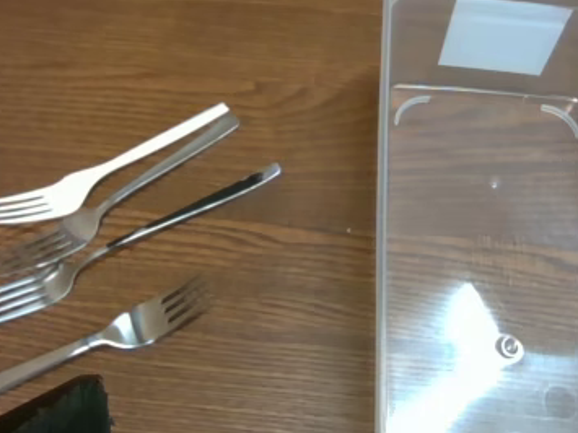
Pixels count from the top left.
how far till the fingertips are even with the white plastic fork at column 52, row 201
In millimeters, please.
around 244 mm
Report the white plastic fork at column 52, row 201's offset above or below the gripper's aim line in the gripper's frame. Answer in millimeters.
71 mm down
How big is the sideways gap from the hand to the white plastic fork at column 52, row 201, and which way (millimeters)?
207 mm left
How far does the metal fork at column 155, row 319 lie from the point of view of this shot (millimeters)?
around 316 mm
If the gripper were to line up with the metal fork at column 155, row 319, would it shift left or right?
left
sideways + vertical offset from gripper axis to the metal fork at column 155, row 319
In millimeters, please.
127 mm left, 122 mm down
